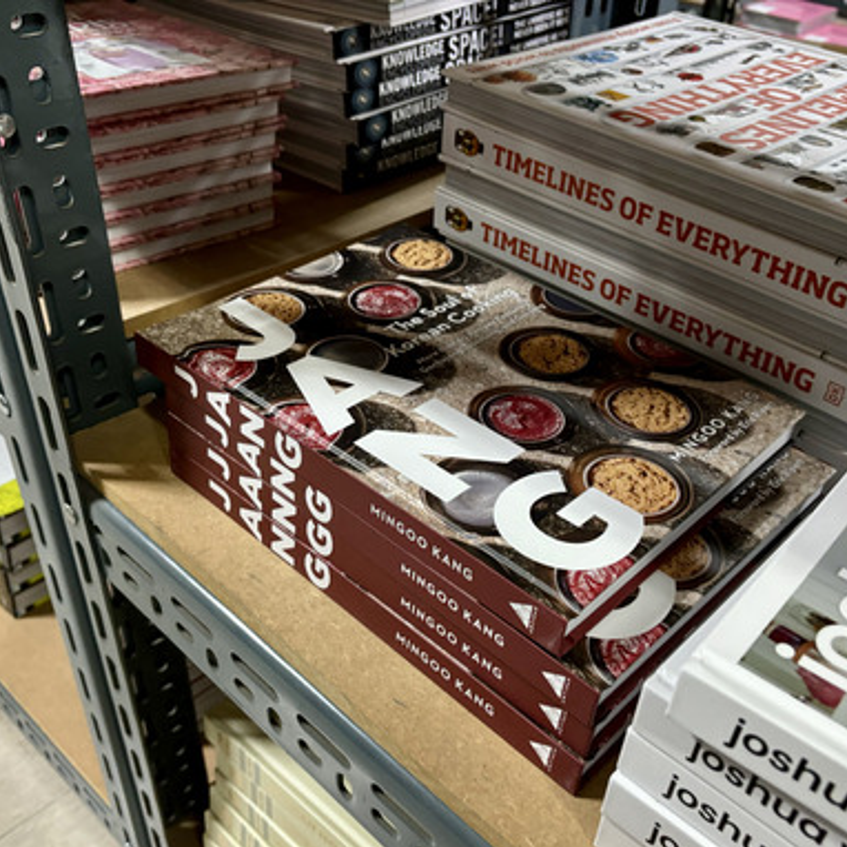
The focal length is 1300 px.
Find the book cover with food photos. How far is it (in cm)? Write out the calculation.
Position in the image: (480, 420)
Opposite edges: (151, 327), (719, 499)
Apparent size = sqrt((719 - 151)^2 + (499 - 327)^2) = 593 px
True size ≈ 28.1 cm
Distance = focal length * true size / apparent size = 1300 * 28.1 / 593 = 61.6 cm
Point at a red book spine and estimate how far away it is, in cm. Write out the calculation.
Position in the image: (420, 648)
Opposite edges: (171, 457), (584, 772)
Apparent size = sqrt((584 - 171)^2 + (772 - 457)^2) = 519 px
True size ≈ 24.0 cm
Distance = focal length * true size / apparent size = 1300 * 24.0 / 519 = 60.1 cm
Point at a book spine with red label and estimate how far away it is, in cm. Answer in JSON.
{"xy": [681, 227], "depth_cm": 67.5}
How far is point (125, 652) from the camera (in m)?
0.837
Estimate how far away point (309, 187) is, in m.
0.932
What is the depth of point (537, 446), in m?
0.596
